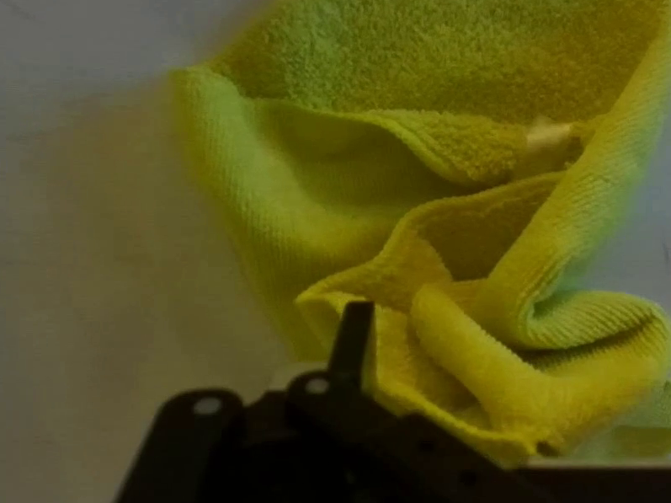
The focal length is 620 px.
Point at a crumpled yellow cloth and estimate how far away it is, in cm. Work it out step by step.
Pixel: (474, 40)
Edges: (219, 216), (634, 185)
Apparent span = √((634 - 219)² + (216 - 185)²) = 416 px
Physical span ≈ 13.7 cm
Distance from the camera = focal length × physical span / apparent span = 620 × 13.7 / 416 = 20.4 cm
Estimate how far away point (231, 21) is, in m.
0.219
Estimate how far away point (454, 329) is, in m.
0.192
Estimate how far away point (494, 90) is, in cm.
22.8
